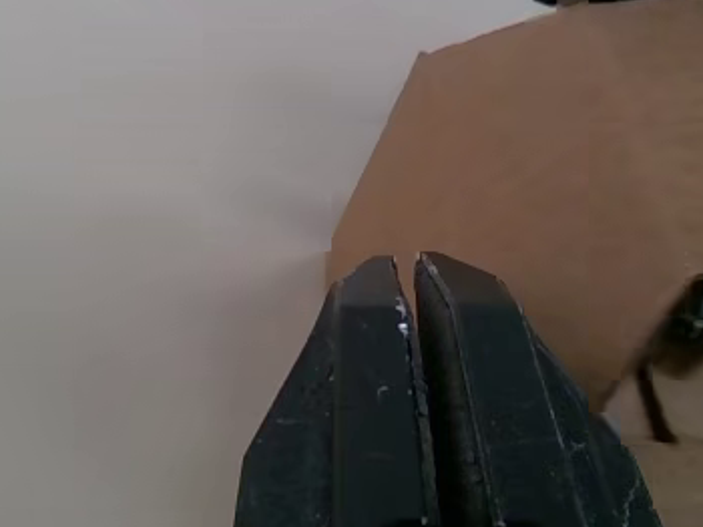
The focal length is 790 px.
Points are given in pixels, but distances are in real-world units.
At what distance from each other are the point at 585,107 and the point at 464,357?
0.053 m

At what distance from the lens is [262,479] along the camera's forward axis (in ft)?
0.213

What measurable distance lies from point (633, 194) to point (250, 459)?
0.059m

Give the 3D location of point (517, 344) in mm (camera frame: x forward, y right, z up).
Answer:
(75, 15, -7)

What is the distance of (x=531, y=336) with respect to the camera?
77mm

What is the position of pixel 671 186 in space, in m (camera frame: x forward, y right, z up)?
(0.099, 0.040, 0.010)

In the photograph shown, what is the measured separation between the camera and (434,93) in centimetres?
14.2

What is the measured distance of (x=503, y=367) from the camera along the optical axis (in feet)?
0.232

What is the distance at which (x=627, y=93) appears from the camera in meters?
0.107

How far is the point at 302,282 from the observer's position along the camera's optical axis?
17.8cm

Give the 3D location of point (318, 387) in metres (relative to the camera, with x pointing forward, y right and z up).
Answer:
(0.072, -0.003, -0.011)

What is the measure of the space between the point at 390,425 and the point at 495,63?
0.269 ft

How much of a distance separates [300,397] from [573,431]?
0.023 m

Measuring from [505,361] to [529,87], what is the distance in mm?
62

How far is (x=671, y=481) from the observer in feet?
0.334

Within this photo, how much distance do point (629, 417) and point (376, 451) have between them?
0.057m

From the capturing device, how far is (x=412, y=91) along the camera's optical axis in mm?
149

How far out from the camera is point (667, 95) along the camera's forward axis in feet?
0.348
